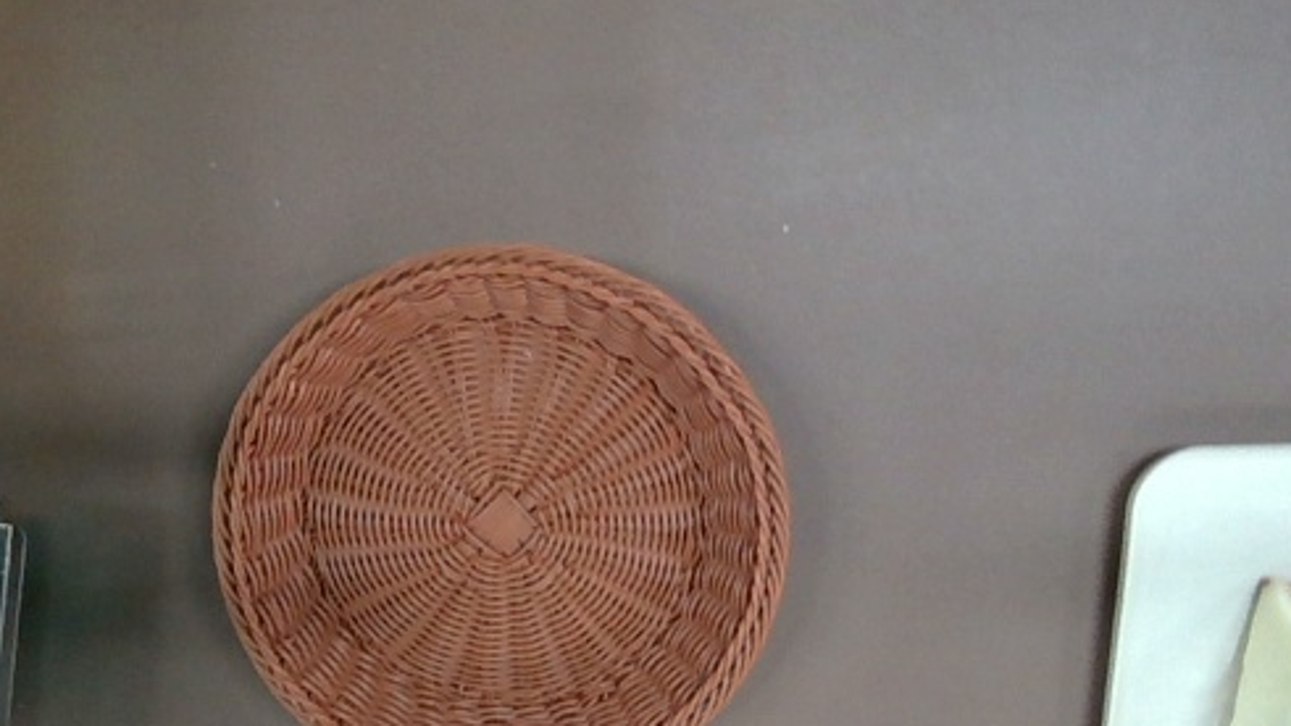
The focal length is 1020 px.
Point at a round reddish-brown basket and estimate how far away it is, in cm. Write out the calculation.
Location: (503, 516)
Opposite edges: (214, 522), (787, 522)
Size in pixels = 787 − 214 = 573 px
Actual size ≈ 29.0 cm
Distance from the camera = focal length × actual size ÷ size in pixels = 1020 × 29.0 ÷ 573 = 51.6 cm
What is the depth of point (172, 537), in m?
0.581
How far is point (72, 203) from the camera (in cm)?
53.9
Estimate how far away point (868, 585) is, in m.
0.575
